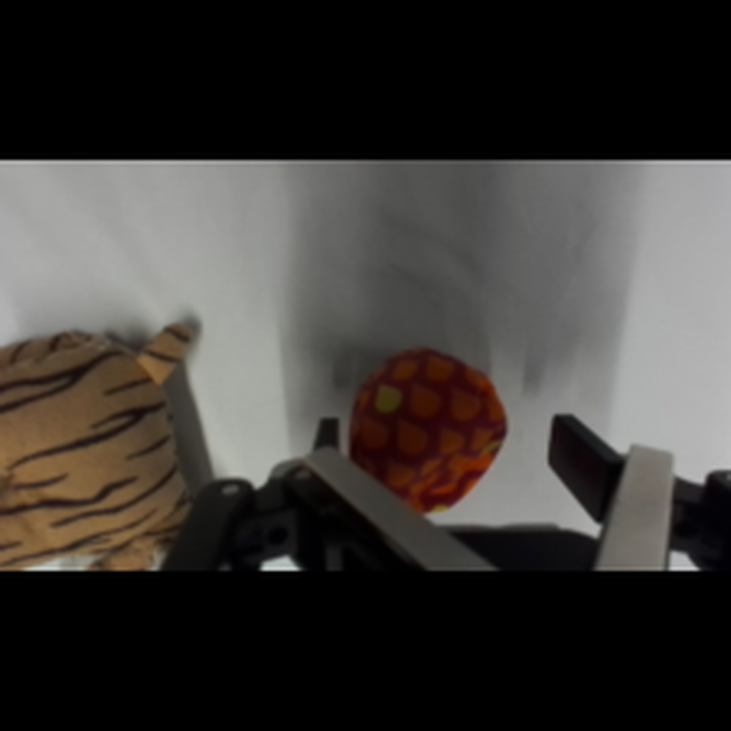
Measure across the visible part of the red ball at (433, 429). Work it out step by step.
Physical size ≈ 5.0 cm
Edges: (371, 380), (483, 469)
Size in pixels = √((483 - 371)² + (469 - 380)²) = 143 px
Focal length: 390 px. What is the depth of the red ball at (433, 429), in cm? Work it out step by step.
Distance from the camera = focal length · physical size / size in pixels = 390 · 5.0 / 143 = 13.6 cm
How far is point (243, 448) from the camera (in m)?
0.18
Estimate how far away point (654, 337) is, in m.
0.17
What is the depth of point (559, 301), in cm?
16.8
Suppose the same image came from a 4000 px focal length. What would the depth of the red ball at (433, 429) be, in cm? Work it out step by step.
Distance from the camera = focal length · physical size / size in pixels = 4000 · 5.0 / 143 = 139.9 cm
